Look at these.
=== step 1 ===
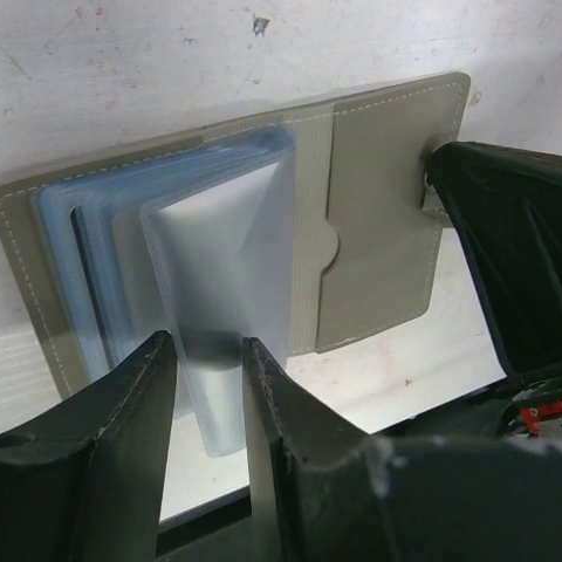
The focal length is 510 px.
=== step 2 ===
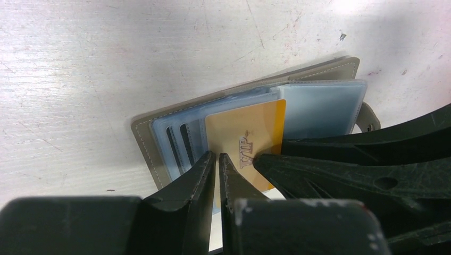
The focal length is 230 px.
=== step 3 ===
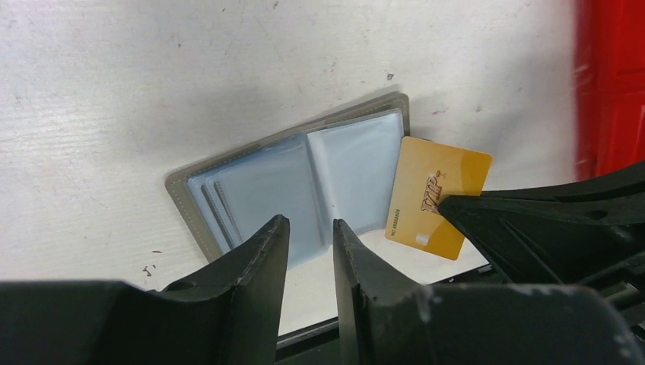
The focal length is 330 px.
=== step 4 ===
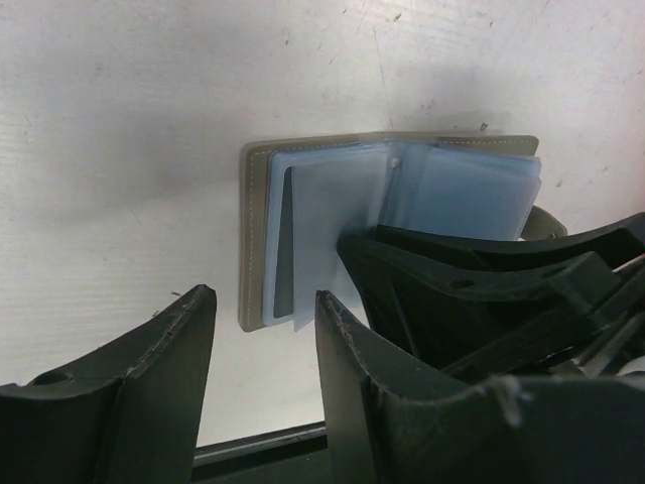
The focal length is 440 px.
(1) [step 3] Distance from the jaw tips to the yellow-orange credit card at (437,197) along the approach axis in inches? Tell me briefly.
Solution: About 2in, forward only.
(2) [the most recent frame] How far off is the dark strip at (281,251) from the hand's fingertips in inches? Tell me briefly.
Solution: Roughly 3in.
